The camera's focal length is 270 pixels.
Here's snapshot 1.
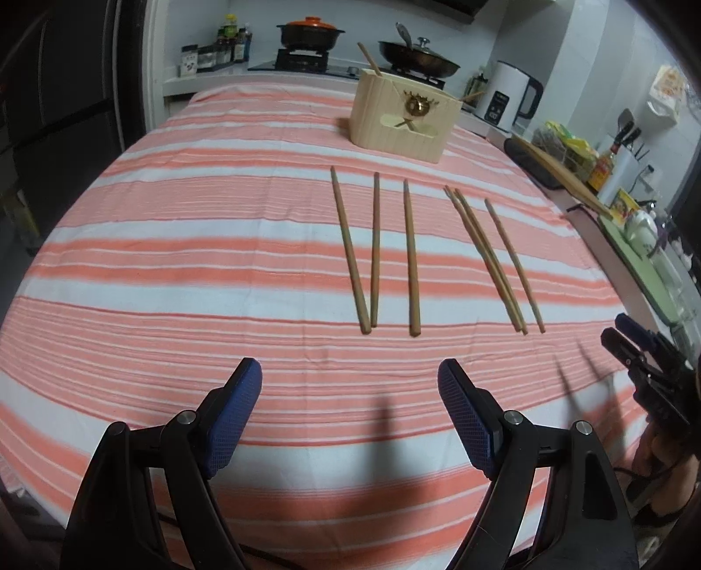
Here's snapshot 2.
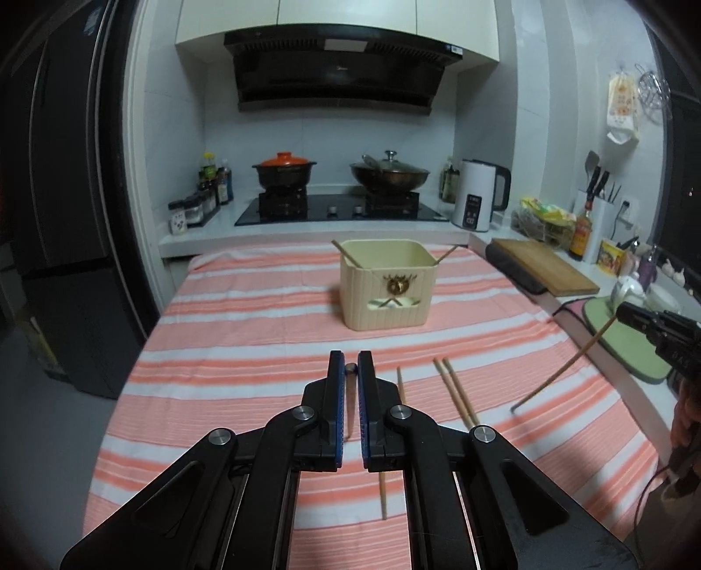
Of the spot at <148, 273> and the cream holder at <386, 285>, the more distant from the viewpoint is the spot at <148, 273>.
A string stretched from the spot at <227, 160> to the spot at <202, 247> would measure 24.9 inches.
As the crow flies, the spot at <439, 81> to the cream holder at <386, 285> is 42.0 inches.
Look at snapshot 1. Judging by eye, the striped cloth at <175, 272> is 7.1 inches from the camera.
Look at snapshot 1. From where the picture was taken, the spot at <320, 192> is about 11.0 inches away.
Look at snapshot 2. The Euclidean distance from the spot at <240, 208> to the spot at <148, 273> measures 18.9 inches.
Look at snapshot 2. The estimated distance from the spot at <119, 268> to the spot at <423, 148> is 55.8 inches.
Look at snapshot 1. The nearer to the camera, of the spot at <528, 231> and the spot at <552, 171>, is the spot at <528, 231>.
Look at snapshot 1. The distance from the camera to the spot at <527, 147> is 20.8 inches.
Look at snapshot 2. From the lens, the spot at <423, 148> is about 47.6 inches away.
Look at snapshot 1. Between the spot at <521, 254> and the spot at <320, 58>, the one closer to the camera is the spot at <521, 254>.
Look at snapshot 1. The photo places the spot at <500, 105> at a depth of 23.9 inches.
